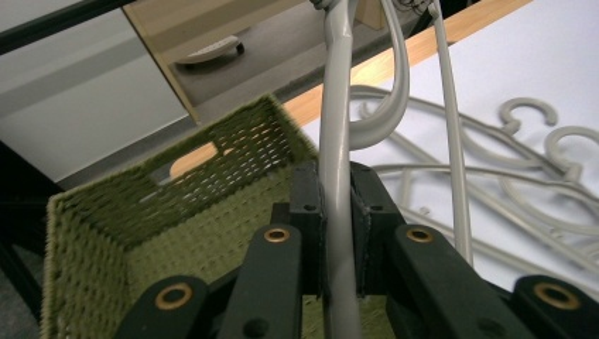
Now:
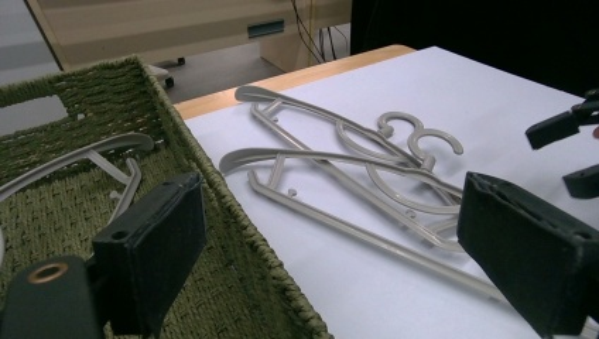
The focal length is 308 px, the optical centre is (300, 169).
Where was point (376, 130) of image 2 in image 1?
[501, 127]
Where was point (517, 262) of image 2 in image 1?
on the gripper
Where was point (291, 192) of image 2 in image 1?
[424, 211]
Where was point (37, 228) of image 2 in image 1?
[216, 251]
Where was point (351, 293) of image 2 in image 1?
hidden
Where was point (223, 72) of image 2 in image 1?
[290, 29]
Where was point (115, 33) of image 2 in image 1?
[191, 14]
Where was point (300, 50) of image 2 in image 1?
out of view
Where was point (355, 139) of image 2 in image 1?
[477, 139]
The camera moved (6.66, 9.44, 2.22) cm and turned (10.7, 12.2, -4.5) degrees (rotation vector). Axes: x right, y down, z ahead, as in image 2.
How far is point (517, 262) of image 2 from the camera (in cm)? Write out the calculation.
In image 1: it moves with the camera, so can't triangulate
Depth by eye ≈ 7.4 cm
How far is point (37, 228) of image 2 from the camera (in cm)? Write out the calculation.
In image 1: (216, 251)
Lens distortion: small
Without the rotation = (216, 251) rotated by (-10.7, -12.2, 4.5) degrees = (120, 317)
Parallax in y = 317 − 228 = 89 px
Pixels from centre = 317 − 169 = 148 px
Depth = (focal length × move down − pixels from centre × move ahead) / parallax = (308 × 9.44 − 148 × 2.22) / 89 = (2907.52 − 328.56) / 89 = 2578.96 / 89 = 29.0 cm
